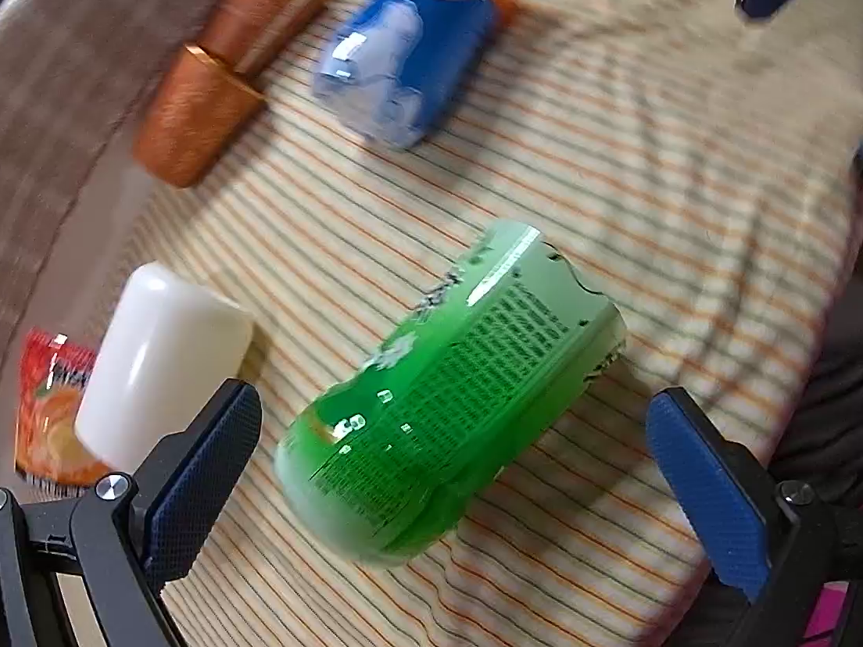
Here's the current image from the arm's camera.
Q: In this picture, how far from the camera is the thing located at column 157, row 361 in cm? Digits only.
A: 18.3
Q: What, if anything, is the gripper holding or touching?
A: Nothing that can be seen
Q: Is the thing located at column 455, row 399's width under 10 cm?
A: yes
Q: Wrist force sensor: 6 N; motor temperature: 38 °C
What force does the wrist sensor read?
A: The wrist force sensor reads 6 N.
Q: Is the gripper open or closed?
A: The gripper is open.
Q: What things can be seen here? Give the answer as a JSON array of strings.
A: ["green container with printed text", "white rounded object", "red and orange packet", "brown cylindrical object", "blue and white object", "striped cloth", "gripper fingers"]
